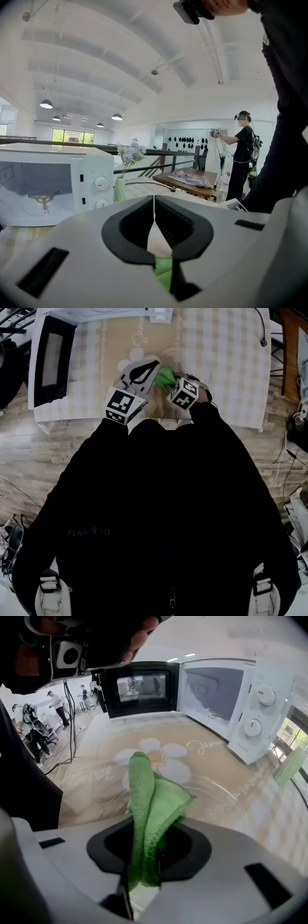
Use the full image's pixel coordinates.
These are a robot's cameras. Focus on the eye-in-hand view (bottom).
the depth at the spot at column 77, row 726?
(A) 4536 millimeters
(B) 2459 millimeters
B
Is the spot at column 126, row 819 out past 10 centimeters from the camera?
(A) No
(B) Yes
A
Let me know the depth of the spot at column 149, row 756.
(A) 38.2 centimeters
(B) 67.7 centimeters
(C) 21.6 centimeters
C
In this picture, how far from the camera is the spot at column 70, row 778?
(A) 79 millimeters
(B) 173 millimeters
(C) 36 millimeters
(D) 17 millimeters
B
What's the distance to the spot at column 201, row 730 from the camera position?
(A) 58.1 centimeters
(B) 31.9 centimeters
B
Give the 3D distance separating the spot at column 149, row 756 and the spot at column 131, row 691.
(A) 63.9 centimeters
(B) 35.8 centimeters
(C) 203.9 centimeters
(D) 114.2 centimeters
B
